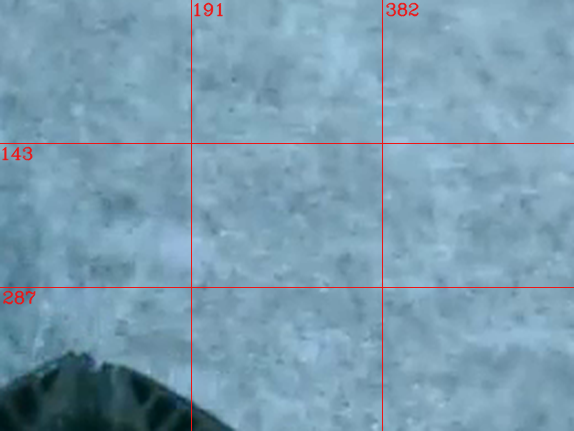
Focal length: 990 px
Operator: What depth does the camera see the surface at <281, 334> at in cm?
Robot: 15.7 centimeters.
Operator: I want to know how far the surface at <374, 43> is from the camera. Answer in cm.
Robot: 17.3 centimeters.
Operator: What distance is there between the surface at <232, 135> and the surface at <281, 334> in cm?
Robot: 3.3 centimeters.
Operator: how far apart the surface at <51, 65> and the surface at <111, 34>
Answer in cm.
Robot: 1.1 centimeters.
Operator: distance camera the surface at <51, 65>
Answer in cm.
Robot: 16.2 centimeters.
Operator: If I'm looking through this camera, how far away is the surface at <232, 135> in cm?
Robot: 16.4 centimeters.
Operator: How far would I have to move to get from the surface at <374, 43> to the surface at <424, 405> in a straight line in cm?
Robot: 6.1 centimeters.
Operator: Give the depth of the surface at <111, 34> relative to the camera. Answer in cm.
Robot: 16.5 centimeters.
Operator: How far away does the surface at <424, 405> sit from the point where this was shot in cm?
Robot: 15.9 centimeters.
